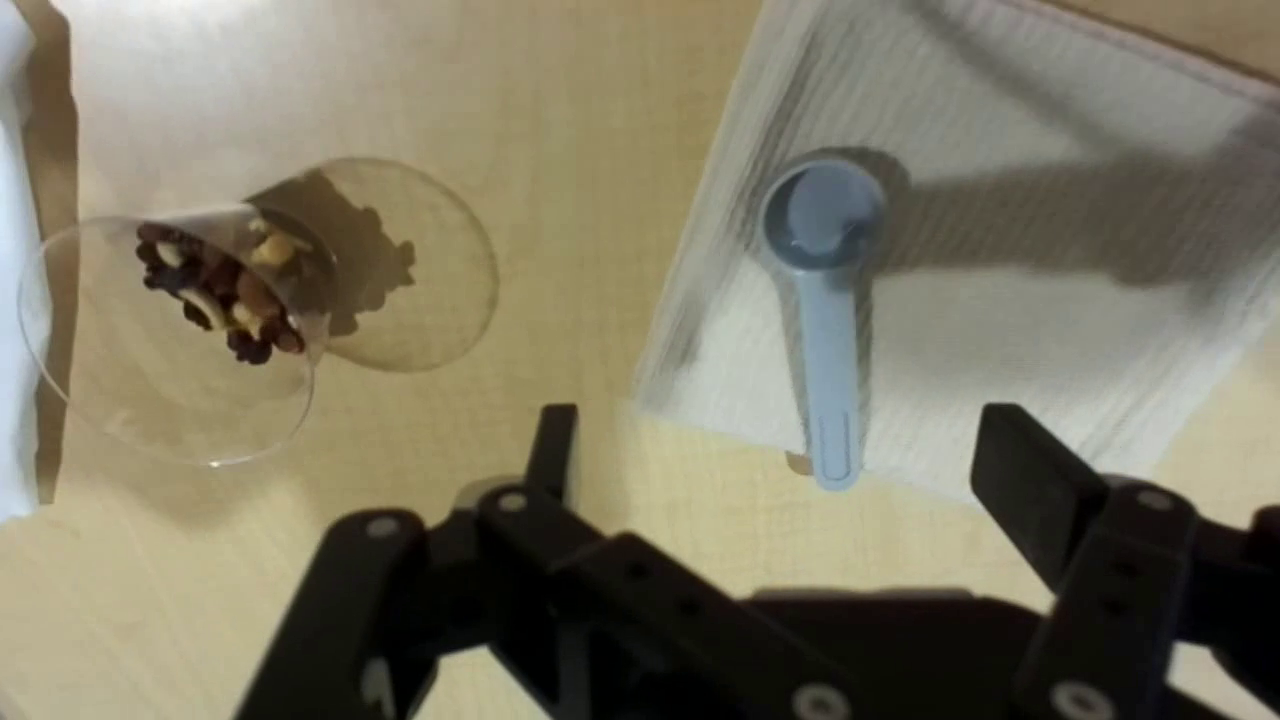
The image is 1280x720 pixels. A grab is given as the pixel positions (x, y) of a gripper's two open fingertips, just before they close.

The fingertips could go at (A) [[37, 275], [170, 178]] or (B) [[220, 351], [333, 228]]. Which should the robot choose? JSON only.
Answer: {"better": "B", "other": "finger_hits_object"}

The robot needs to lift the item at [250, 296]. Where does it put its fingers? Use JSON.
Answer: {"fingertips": [[206, 348], [336, 223]]}

